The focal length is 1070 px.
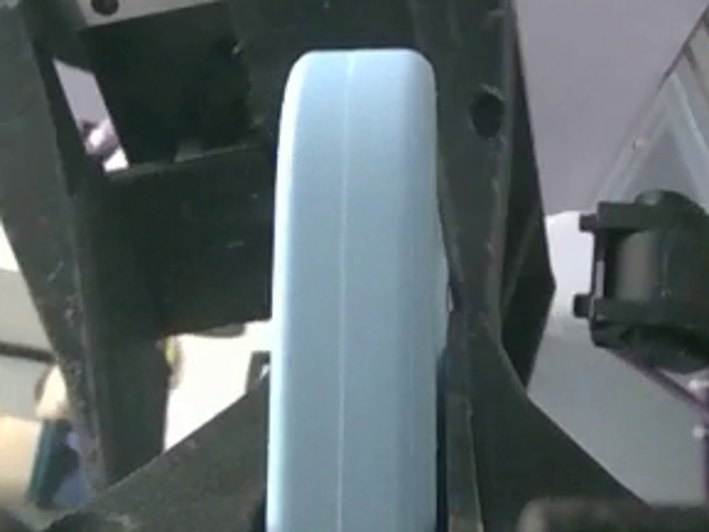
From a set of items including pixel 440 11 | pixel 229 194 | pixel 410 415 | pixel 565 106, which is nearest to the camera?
pixel 410 415

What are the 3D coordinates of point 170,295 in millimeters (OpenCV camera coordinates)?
(-43, 7, 260)

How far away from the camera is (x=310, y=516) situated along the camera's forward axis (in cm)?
8.2

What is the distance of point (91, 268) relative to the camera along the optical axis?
0.225 meters

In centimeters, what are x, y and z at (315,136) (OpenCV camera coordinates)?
(-0.3, -1.2, 9.8)

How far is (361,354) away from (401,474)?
10 mm

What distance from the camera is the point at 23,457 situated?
307.0 centimetres

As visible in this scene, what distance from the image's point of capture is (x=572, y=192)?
0.934m

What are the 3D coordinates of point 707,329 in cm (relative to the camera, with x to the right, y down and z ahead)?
(18.6, 3.3, 54.7)

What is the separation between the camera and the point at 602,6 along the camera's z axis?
0.796 meters

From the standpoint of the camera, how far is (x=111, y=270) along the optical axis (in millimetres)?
235

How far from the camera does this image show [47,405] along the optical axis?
3.241 m

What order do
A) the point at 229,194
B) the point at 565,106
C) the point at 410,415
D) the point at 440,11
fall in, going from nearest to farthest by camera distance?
the point at 410,415 < the point at 440,11 < the point at 229,194 < the point at 565,106

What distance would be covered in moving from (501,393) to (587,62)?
0.768m

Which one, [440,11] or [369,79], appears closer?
[369,79]

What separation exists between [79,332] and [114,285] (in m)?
0.016

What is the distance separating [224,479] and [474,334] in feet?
0.160

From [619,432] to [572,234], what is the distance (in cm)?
28.3

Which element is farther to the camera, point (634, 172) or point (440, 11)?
point (634, 172)

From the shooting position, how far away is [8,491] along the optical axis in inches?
120.86

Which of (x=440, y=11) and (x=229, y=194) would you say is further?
(x=229, y=194)

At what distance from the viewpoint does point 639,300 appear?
54.5cm

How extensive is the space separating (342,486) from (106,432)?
14.5 cm
